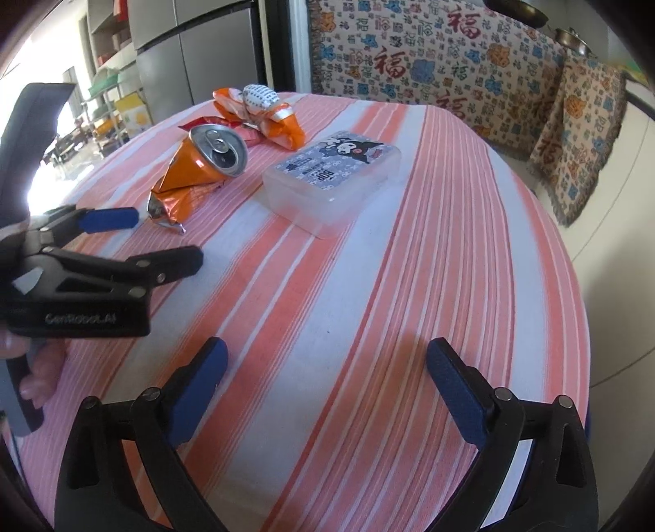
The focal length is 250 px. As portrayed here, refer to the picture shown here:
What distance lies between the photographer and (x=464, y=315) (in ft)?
0.371

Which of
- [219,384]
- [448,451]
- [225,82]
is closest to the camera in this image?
[448,451]

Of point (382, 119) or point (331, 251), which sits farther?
point (382, 119)

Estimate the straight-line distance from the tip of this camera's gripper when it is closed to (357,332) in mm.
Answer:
21

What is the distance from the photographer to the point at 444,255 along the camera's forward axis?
136 millimetres

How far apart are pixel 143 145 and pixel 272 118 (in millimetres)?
249

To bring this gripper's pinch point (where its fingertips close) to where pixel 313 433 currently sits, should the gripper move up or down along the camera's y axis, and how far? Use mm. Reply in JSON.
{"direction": "down", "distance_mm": 30}

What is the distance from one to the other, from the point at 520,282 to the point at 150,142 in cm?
46.4

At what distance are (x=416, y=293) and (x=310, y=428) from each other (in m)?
0.083

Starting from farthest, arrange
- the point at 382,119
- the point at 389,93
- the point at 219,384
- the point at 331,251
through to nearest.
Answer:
the point at 389,93 > the point at 382,119 > the point at 331,251 > the point at 219,384

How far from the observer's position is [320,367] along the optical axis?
106mm

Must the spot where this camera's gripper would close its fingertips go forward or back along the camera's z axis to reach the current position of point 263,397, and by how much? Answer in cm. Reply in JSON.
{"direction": "back", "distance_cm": 3.1}

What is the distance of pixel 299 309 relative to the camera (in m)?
0.124

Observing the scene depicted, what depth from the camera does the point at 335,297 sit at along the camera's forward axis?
0.127m

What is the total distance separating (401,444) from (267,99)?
26.3 centimetres

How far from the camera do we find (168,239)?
158 mm

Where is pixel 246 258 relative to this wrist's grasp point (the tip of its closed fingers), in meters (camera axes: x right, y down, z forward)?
(-0.047, -0.044, 0.015)

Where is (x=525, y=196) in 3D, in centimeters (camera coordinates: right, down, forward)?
(18.3, -6.9, 17.0)

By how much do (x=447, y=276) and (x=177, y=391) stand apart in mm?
136

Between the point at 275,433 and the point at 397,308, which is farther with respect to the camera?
the point at 397,308

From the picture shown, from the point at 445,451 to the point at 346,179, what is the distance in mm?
149

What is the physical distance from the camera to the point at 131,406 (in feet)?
0.178

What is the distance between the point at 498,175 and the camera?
0.621 ft

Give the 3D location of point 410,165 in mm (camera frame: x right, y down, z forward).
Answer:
(74, -93, 198)

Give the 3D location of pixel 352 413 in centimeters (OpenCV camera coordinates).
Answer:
(1.1, 5.9, 9.4)

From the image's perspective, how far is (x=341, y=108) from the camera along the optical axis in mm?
288

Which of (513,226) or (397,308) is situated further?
(513,226)
